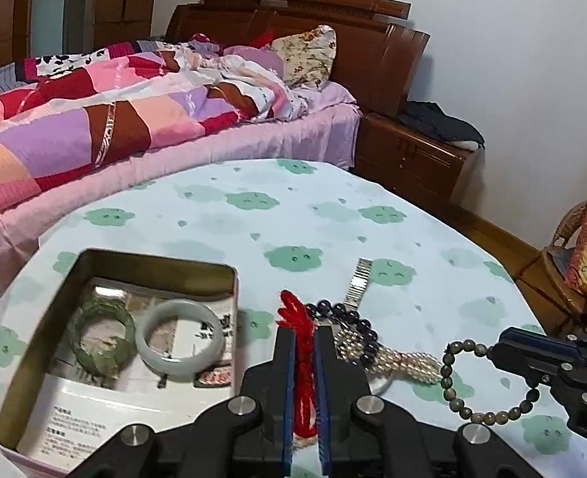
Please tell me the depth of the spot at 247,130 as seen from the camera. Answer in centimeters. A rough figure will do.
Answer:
I'd say 116 cm.
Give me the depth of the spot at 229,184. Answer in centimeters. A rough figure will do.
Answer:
49 cm or so.
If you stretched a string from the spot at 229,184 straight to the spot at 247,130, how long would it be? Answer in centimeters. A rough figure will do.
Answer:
It's about 73 cm.
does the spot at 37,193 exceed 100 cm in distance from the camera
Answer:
no
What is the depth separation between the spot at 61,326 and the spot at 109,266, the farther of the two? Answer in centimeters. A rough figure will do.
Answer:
It's 6 cm deeper.
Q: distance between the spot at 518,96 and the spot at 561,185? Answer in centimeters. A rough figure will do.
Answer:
49 cm
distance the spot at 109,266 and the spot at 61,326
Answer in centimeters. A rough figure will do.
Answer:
Approximately 8 cm.
